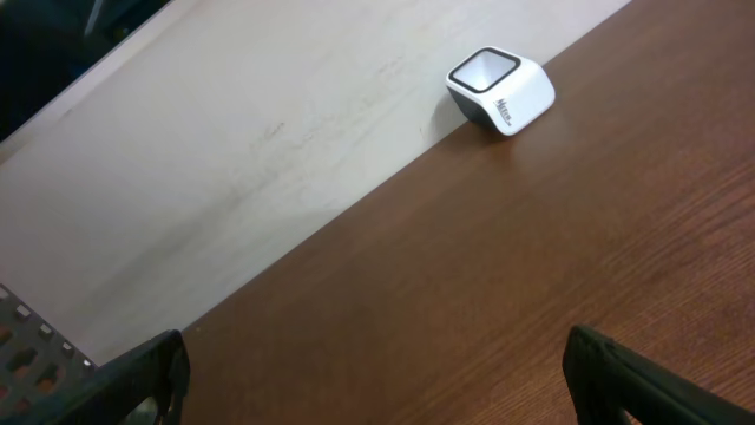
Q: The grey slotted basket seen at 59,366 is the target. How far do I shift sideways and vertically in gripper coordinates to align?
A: Left by 258 millimetres / down by 174 millimetres.
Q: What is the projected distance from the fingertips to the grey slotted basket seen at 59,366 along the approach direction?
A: Around 150 millimetres.
